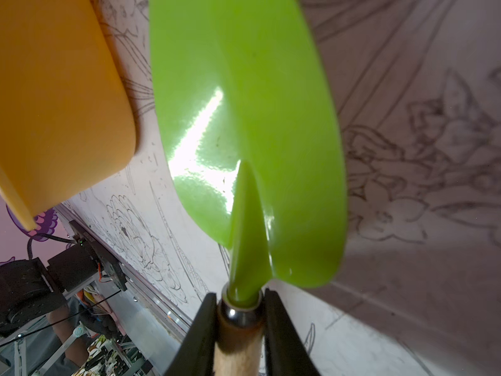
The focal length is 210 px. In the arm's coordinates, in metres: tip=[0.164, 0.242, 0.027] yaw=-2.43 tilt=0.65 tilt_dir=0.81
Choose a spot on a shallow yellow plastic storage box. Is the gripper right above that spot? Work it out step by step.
Shallow yellow plastic storage box: pixel (38, 111)
Where the gripper would land: (268, 271)
Gap right in the image ≈ -0.088 m
Gap up in the image ≈ 0.072 m
Image right, in the arm's axes = (cos(yaw), sin(yaw)) = (cos(-2.43), sin(-2.43)) = (-0.757, -0.653)
Image up, in the arm's axes = (-sin(yaw), cos(yaw)) = (0.653, -0.757)
Move = gap right × image right + gap up × image up = -0.088 × (-0.757, -0.653) + 0.072 × (0.653, -0.757) = (0.114, 0.003) m
Goal = tip + move = (0.164, 0.242) + (0.114, 0.003) = (0.278, 0.245) m
Length of the move = √(0.114² + 0.003²) = 0.114 m
Lined up (within 0.02 m)? 0.114 ≥ 0.02, so no
